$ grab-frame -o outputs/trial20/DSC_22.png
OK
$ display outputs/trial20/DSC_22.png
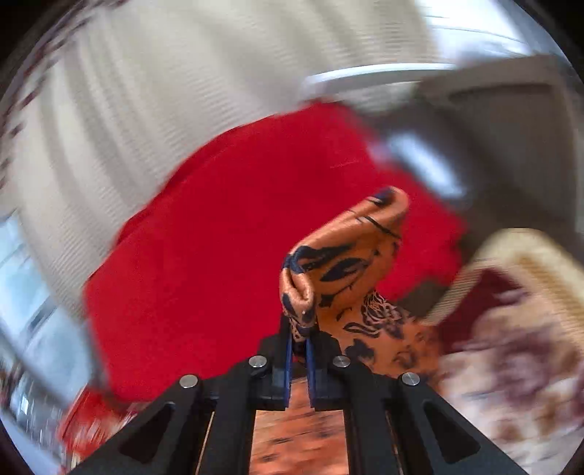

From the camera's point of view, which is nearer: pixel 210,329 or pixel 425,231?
Pixel 425,231
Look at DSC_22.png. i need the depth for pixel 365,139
423 mm
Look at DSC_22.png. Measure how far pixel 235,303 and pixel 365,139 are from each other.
446 mm
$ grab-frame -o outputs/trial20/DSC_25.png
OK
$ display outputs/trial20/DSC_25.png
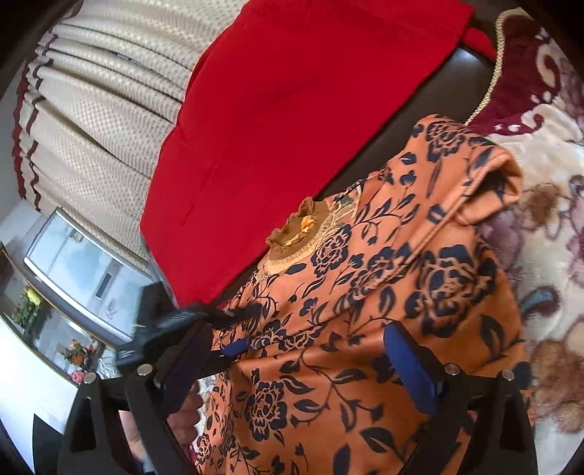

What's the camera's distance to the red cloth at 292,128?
368 mm
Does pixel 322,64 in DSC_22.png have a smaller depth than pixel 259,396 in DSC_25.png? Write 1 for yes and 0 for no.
0
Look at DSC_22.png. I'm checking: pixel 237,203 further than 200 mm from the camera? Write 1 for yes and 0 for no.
1
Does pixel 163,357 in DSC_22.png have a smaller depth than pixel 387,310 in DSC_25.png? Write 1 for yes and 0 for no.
0
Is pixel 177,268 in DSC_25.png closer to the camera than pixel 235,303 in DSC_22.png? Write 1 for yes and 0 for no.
0
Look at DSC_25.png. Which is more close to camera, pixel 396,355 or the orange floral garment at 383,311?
Pixel 396,355
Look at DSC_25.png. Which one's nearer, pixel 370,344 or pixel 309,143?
Pixel 370,344
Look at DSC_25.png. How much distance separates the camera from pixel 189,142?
529 mm
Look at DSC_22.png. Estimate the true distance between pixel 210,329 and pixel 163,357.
200 mm
